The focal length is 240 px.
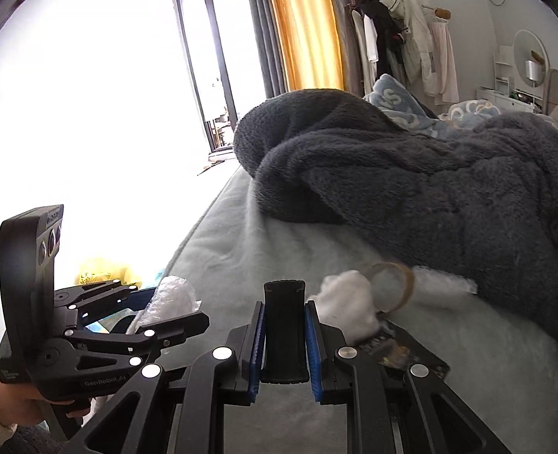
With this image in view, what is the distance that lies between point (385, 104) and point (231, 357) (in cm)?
67.1

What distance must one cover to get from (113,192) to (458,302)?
4.822 ft

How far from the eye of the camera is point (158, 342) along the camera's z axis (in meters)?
0.12

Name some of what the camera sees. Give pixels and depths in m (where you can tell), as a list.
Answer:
- balled white cloth (347,306): 0.148 m
- dark wrapper (405,353): 0.131 m
- roll (175,298): 0.171 m
- cardboard tape ring (396,287)
- yellow bag (103,271): 0.841 m

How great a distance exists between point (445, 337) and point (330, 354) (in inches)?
5.95

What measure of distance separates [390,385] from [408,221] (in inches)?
7.41

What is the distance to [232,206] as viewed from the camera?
0.40 m

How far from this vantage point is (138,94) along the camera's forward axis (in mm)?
1239

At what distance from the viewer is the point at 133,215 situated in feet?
4.16

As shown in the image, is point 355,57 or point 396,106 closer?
point 396,106

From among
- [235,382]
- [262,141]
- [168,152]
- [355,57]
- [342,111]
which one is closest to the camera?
[235,382]

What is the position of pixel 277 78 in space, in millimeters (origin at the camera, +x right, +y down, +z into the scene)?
(-20, -1153, 1591)

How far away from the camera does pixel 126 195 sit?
3.976 ft

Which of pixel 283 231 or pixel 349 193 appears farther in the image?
pixel 283 231

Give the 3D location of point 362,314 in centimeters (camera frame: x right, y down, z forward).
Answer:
(5.5, 5.7, 14.4)

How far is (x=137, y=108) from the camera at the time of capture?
49.67 inches

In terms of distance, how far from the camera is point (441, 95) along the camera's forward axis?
4.478ft

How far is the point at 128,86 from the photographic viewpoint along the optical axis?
1132 millimetres
